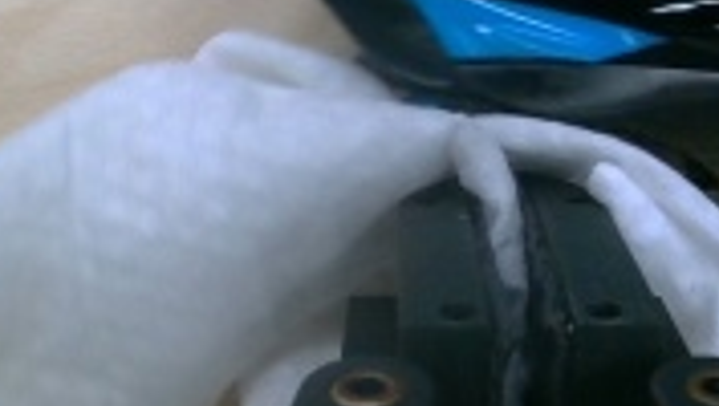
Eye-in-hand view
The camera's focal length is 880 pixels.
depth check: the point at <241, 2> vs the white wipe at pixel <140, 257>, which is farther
point at <241, 2>
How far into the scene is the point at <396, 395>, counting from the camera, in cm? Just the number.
6.4
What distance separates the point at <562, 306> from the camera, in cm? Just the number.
7.0
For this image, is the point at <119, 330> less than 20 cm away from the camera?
Yep.
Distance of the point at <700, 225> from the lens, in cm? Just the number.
9.1
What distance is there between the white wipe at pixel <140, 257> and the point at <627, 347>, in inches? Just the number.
1.7
